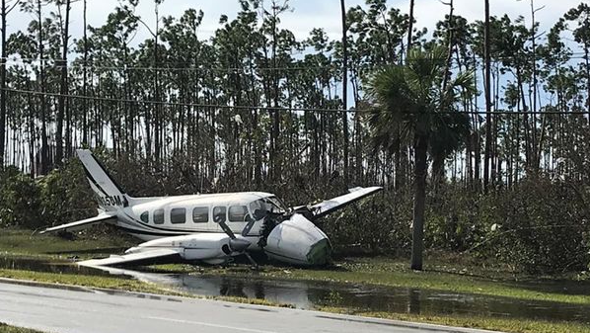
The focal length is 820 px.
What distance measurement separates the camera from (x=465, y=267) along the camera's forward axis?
2998cm

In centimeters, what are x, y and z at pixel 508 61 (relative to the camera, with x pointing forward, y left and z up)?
(5934, -1531, 750)

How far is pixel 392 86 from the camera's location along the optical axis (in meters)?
27.1

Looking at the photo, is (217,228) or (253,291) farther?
(217,228)

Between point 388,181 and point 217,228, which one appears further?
point 388,181

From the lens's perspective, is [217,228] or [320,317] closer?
[320,317]

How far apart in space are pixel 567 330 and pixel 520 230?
1442cm

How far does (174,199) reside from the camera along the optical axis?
3384cm

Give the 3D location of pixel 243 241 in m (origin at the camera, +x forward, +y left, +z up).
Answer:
(29.09, 1.85, -2.67)

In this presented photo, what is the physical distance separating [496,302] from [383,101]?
9.68 metres

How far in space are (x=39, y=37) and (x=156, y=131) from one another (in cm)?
1315

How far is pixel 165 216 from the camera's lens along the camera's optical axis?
33534 millimetres

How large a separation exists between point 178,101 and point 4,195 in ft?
113

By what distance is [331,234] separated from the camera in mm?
34381

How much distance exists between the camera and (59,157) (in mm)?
67764

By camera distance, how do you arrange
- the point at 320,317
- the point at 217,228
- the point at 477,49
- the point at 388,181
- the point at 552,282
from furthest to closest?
the point at 477,49, the point at 388,181, the point at 217,228, the point at 552,282, the point at 320,317

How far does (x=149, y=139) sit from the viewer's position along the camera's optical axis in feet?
242

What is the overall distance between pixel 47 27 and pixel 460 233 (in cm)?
5374

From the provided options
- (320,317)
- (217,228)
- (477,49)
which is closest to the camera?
(320,317)

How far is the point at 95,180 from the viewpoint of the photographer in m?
38.4

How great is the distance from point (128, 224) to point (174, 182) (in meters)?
7.02

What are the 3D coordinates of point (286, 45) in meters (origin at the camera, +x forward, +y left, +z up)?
(70.21, 0.72, 10.30)

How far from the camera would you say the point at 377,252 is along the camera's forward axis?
111 feet
